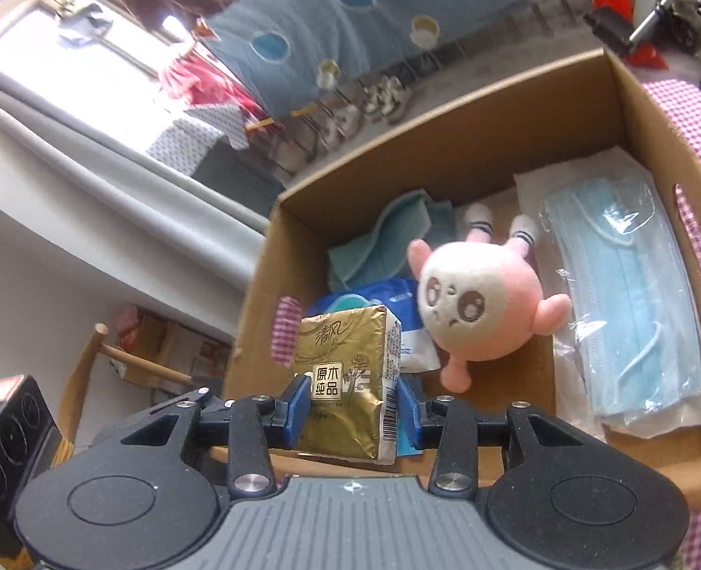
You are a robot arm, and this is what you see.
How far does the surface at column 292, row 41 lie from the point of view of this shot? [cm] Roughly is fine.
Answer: It's about 134 centimetres away.
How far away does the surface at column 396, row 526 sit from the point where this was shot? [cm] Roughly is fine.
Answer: The depth is 5 centimetres.
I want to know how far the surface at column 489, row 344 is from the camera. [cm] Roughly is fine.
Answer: Around 20 centimetres.
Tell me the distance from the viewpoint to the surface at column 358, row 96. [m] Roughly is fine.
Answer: Around 1.62 metres.
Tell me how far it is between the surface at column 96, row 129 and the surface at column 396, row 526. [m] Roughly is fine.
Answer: 1.28 metres
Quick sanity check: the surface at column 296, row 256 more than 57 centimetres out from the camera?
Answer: No
